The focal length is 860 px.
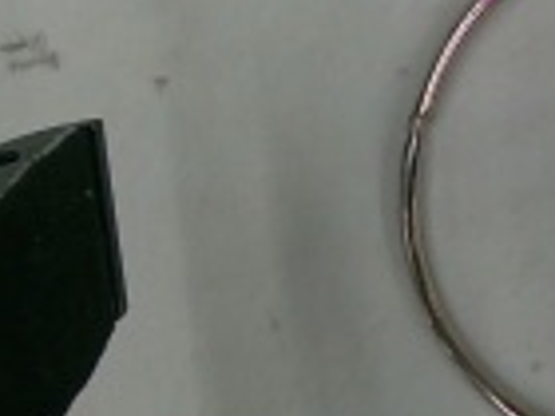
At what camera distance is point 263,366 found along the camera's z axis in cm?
14.2

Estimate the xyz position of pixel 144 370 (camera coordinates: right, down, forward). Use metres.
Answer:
(-0.020, 0.025, 0.145)

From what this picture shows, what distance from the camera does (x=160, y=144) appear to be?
140 mm

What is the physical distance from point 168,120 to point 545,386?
0.073m

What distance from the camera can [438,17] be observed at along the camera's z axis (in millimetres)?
132

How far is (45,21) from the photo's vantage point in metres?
0.141

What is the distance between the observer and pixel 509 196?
0.437 ft

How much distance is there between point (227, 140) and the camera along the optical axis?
13.9 centimetres

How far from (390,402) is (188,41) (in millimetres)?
65

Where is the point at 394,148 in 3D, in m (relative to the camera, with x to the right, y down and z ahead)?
(0.019, -0.009, 0.135)

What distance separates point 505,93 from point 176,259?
0.191 feet

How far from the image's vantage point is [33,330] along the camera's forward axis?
8.1 centimetres

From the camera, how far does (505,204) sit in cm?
13.3

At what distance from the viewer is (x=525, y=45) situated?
0.426ft

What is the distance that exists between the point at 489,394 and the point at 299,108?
0.054 meters

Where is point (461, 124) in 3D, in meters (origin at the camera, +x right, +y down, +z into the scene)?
(0.029, -0.013, 0.133)

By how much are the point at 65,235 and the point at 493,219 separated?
7.1 centimetres
